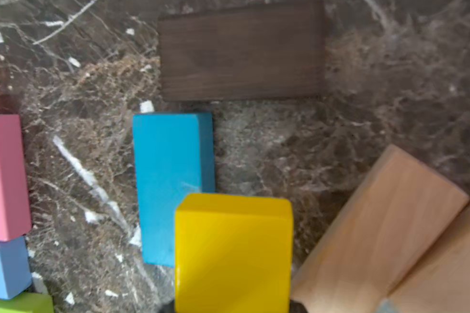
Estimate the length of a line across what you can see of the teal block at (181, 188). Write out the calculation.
Physical span ≈ 3.2 cm
Edges: (137, 191), (215, 187)
Span in pixels = √((215 − 137)² + (191 − 187)²) = 78 px
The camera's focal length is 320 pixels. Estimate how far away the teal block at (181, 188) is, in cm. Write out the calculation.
Depth = focal length × physical span ÷ span in pixels = 320 × 3.2 ÷ 78 = 13.1 cm
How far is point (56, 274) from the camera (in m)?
0.18
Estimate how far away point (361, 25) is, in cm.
11.1
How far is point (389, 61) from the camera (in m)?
0.11
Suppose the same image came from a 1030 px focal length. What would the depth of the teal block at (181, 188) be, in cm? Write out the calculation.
Depth = focal length × physical span ÷ span in pixels = 1030 × 3.2 ÷ 78 = 42.3 cm
